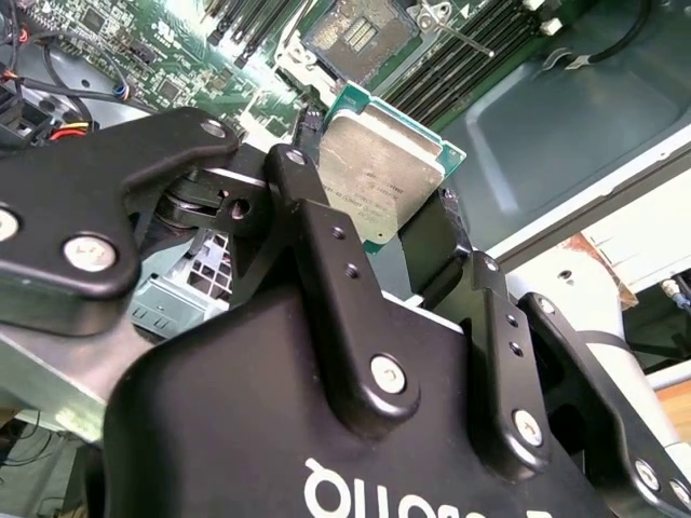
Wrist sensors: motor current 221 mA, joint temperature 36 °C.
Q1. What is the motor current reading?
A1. 221 mA

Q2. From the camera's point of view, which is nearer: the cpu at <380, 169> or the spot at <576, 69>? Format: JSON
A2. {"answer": "cpu at <380, 169>"}

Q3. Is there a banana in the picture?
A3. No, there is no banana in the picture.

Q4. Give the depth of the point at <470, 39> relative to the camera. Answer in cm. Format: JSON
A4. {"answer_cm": 28}

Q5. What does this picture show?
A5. A black robotic gripper holds a computer processor above a green circuit board inside an open metal chassis.

